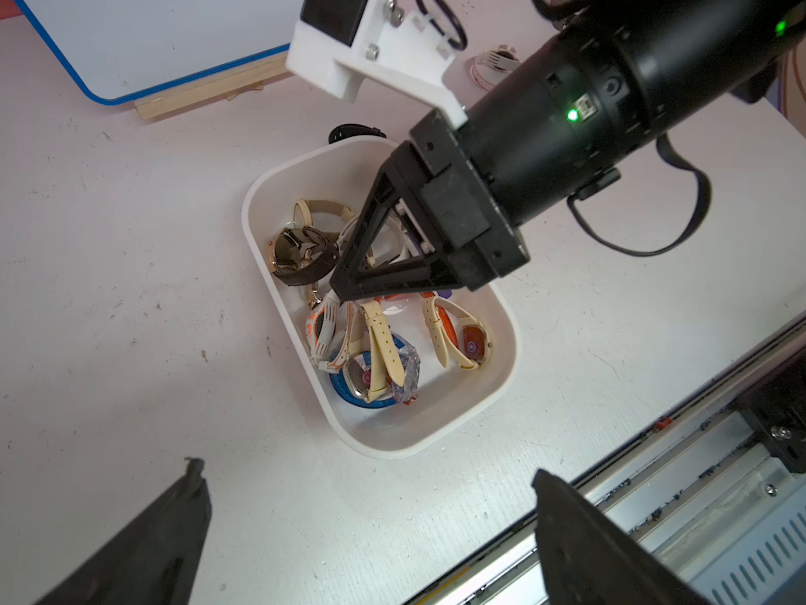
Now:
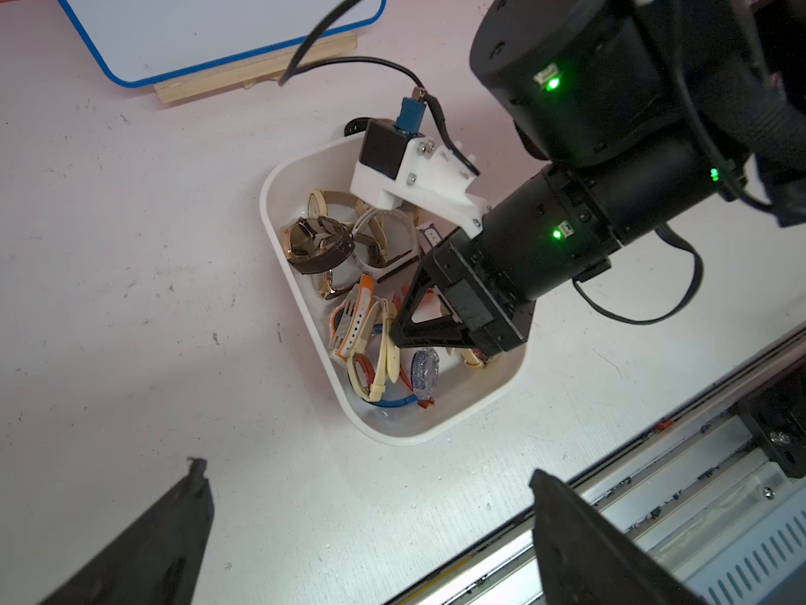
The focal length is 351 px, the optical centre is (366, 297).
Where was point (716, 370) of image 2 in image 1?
[714, 365]
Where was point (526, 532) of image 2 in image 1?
[526, 538]
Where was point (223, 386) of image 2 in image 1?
[213, 404]
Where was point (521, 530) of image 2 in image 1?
[520, 537]
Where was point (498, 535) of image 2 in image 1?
[497, 544]
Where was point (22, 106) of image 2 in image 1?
[4, 128]
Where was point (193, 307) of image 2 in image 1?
[180, 325]
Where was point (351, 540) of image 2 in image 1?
[347, 556]
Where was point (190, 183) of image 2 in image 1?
[174, 198]
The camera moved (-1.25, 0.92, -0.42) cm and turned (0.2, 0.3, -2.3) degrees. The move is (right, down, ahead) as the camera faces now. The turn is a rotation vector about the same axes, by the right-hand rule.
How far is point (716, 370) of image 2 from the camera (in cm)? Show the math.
In image 1: (714, 365)
Lens distortion: small
With the camera's turn undone = (714, 365) rotated by (-0.2, -0.3, 2.3) degrees = (708, 380)
Disparity in y = 380 - 370 = 10 px
Pixels from centre = 380 - 297 = 83 px
Depth = (focal length * move down - pixels from centre * move ahead) / disparity = (351 * 0.92 - 83 * (-0.42)) / 10 = (322.92 - (-34.86)) / 10 = 357.78 / 10 = 35.8 cm
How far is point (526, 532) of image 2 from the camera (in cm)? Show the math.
In image 1: (526, 538)
Lens distortion: small, but non-square pixels can throw off triangulation
Depth by eye ≈ 29.1 cm
